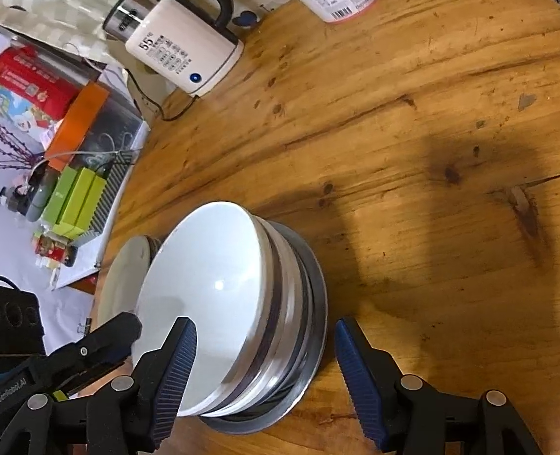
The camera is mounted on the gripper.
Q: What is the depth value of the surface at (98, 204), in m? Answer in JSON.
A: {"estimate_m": 0.624}
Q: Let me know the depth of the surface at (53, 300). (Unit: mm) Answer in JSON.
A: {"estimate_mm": 1004}
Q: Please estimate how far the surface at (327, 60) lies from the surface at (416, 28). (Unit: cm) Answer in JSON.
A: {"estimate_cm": 10.4}
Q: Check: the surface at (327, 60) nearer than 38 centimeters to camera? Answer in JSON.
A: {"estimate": true}
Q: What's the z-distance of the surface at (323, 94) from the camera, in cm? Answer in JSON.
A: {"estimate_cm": 26.9}
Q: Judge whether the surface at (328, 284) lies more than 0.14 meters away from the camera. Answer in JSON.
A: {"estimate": true}
